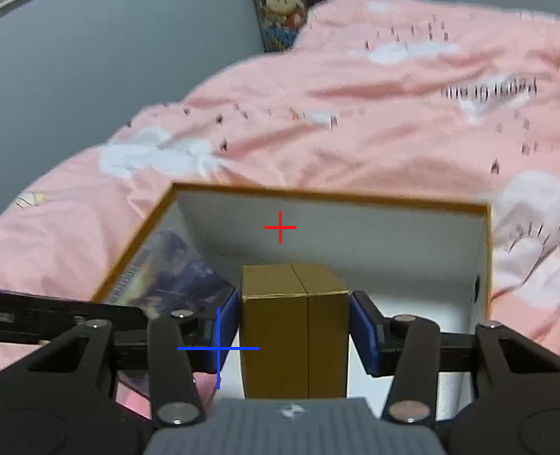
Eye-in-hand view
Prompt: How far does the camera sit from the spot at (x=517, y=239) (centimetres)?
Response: about 35.3 cm

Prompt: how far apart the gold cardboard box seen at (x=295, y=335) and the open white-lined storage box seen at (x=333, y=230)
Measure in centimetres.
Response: about 22.8 cm

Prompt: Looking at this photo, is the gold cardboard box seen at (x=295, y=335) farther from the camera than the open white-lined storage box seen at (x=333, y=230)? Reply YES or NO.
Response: NO

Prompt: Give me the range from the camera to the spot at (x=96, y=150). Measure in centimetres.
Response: about 51.1 cm

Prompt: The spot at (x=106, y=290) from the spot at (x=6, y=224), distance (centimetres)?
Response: about 17.9 cm

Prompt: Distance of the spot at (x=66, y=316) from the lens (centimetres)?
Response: about 15.0 cm

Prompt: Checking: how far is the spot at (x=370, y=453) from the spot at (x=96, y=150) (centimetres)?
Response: about 55.5 cm

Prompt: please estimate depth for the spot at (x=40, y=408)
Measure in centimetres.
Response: about 5.3 cm

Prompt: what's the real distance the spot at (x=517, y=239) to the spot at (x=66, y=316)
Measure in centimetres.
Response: about 39.2 cm

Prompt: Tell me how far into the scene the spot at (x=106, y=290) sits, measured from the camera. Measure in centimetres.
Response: about 32.0 cm

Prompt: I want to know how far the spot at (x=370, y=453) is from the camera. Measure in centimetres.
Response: about 4.9 cm

